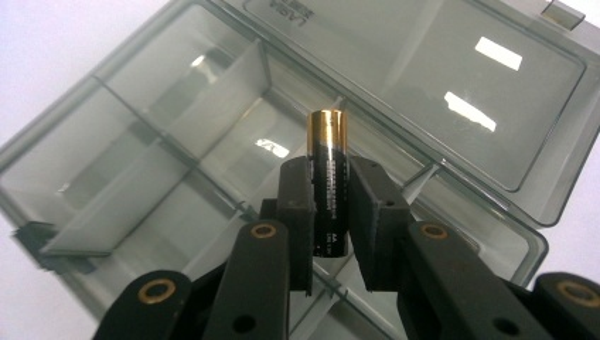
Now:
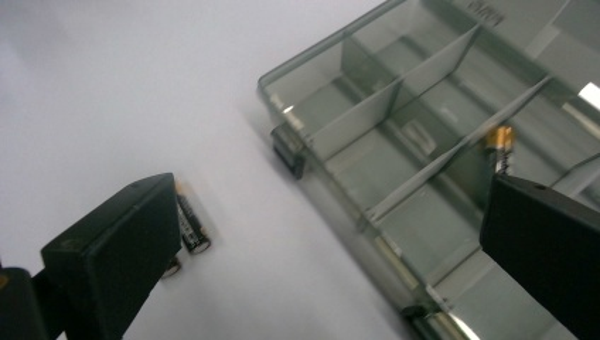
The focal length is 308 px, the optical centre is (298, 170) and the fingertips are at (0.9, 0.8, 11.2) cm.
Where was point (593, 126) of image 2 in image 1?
[403, 145]
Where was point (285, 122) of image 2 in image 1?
[31, 222]
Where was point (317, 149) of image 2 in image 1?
[74, 247]
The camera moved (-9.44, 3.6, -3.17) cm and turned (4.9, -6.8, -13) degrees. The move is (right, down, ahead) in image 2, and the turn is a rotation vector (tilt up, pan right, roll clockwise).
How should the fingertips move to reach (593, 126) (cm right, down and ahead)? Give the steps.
Same point in image 1: (403, 145)
Lens distortion: small
Corrected for the turn = (403, 145) rotated by (-4.9, 6.8, 13) degrees = (446, 200)
Disparity in x = 446 − 593 = -147 px
Pixels from centre = 446 − 298 = 148 px
Depth = (focal length × move right − pixels from centre × move ahead) ÷ disparity = (308 × (-9.44) − 148 × (-3.17)) ÷ (-147) = (-2907.52 − (-469.16)) ÷ (-147) = -2438.36 ÷ (-147) = 16.6 cm
Right of the camera = (x − centre x) × depth ÷ focal length = (593 − 298) × 16.6 ÷ 308 = 15.9 cm
Down from the camera = (y − centre y) × depth ÷ focal length = (126 − 170) × 16.6 ÷ 308 = -2.4 cm
Offset = (right, down, depth) − fingertips = (15.9, -2.4, 16.6) − (0.9, 0.8, 11.2) = (15.0, -3.2, 5.4) cm
Between the fingers? no
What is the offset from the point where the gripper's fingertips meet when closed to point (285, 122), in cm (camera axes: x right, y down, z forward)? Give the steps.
Same point in image 1: (31, 222)
Lens distortion: small
Corrected for the turn = (31, 222) rotated by (-4.9, 6.8, 13) degrees = (80, 190)
Disparity in x = 80 − 285 = -205 px
Pixels from centre = 80 − 298 = -218 px
Depth = (focal length × move right − pixels from centre × move ahead) ÷ disparity = (308 × (-9.44) − (-218) × (-3.17)) ÷ (-205) = (-2907.52 − 691.06) ÷ (-205) = -3598.58 ÷ (-205) = 17.6 cm
Right of the camera = (x − centre x) × depth ÷ focal length = (285 − 298) × 17.6 ÷ 308 = -0.7 cm
Down from the camera = (y − centre y) × depth ÷ focal length = (122 − 170) × 17.6 ÷ 308 = -2.7 cm
Offset = (right, down, depth) − fingertips = (-0.7, -2.7, 17.6) − (0.9, 0.8, 11.2) = (-1.6, -3.5, 6.4) cm
Between the fingers? no
